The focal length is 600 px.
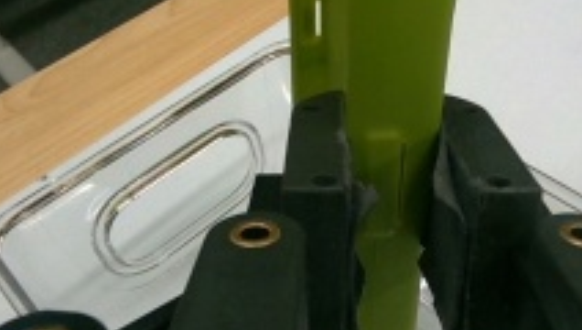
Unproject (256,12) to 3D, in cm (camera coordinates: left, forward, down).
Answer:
(1.9, 35.5, -9.0)

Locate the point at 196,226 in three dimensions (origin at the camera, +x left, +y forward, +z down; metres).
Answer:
(0.035, 0.228, 0.023)

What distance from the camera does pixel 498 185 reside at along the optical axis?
3.27 inches

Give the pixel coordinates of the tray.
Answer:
(174, 166)

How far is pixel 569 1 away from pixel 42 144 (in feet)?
0.901

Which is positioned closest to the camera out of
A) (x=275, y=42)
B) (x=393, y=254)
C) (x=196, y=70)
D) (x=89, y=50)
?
(x=393, y=254)

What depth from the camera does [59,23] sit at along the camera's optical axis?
1593 mm

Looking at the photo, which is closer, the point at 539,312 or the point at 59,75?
the point at 539,312

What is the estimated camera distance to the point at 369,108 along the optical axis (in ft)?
0.307

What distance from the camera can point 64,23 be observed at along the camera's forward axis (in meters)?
1.590

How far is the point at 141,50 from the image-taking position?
0.346 meters

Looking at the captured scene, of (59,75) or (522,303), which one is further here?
(59,75)

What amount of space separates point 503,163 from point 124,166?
105 mm

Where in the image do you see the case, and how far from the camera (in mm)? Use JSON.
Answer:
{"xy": [385, 4], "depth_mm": 84}

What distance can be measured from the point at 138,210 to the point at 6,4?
5.526 ft

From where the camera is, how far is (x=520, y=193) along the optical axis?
7.9 centimetres

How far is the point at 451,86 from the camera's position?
262mm

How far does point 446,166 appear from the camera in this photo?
0.095 metres

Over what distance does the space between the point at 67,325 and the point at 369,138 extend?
0.170 feet
